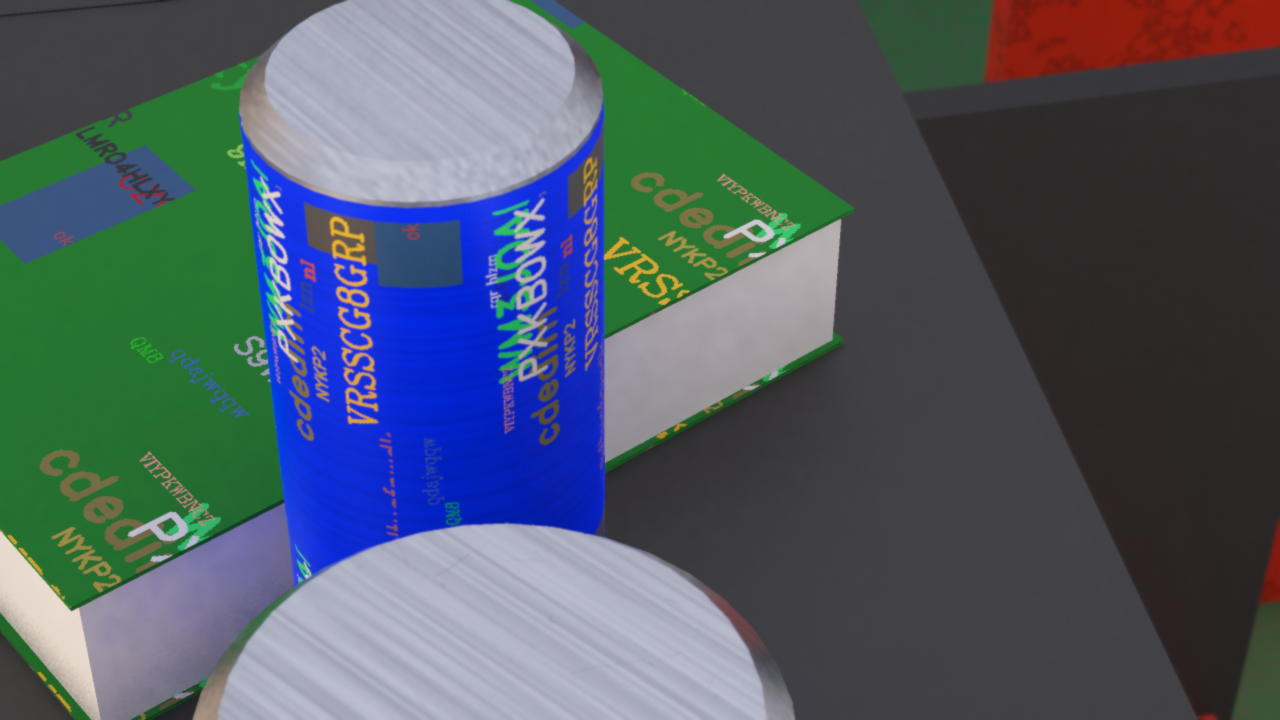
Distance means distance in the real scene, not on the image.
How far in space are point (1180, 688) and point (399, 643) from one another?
193mm

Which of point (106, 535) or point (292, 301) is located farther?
point (106, 535)

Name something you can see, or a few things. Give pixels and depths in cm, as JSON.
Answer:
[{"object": "can", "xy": [429, 271], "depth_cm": 35.5}]

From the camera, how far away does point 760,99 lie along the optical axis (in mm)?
595

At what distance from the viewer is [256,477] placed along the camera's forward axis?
1.451ft

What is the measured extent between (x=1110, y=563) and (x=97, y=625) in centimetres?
18.9

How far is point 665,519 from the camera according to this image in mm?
486

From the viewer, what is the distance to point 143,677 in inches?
17.36

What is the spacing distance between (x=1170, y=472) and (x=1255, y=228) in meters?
0.148

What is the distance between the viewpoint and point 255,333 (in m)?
0.472

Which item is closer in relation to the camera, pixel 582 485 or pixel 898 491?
pixel 582 485

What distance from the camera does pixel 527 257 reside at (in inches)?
14.15

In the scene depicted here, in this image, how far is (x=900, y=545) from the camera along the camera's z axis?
1.577ft

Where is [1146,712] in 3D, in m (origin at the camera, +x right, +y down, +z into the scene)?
(0.091, 0.063, 0.449)

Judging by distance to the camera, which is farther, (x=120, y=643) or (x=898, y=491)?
(x=898, y=491)

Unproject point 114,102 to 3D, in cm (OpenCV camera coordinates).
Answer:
(-12.4, -6.1, 59.2)

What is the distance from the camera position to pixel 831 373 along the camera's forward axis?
20.44 inches

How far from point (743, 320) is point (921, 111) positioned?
568 millimetres
